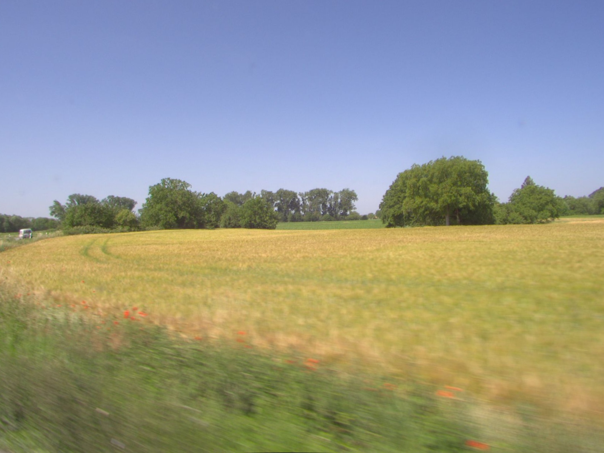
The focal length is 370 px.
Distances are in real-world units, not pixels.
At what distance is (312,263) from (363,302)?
9631 mm

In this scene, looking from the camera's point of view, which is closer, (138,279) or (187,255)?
(138,279)

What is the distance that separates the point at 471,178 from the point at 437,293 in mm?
77797

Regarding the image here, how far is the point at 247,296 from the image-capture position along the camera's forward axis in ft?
31.1

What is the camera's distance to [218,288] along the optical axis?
10.7 meters

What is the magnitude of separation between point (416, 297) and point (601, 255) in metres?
12.5

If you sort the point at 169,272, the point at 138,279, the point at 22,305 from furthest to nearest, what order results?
the point at 169,272, the point at 138,279, the point at 22,305

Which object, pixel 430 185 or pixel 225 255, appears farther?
pixel 430 185

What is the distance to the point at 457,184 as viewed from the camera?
77.9 meters

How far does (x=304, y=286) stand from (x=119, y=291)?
5.54 metres

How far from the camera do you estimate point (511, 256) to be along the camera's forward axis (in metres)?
18.3

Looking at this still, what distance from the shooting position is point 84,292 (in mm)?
10068

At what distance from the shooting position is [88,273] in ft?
53.2

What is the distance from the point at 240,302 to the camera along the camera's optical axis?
9196mm

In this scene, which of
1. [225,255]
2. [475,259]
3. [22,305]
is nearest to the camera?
[22,305]

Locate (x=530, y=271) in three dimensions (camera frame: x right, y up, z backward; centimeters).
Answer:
(742, -141, -1236)

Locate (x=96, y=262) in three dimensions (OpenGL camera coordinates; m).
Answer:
(-11.93, -1.98, -20.99)

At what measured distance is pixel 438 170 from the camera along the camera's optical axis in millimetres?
78621

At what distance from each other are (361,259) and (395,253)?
2903 mm

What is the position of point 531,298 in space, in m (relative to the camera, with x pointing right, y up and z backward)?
(5.17, -1.57, -8.59)

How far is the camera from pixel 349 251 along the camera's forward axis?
75.7ft

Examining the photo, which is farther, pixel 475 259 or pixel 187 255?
pixel 187 255

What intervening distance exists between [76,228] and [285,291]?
231 ft
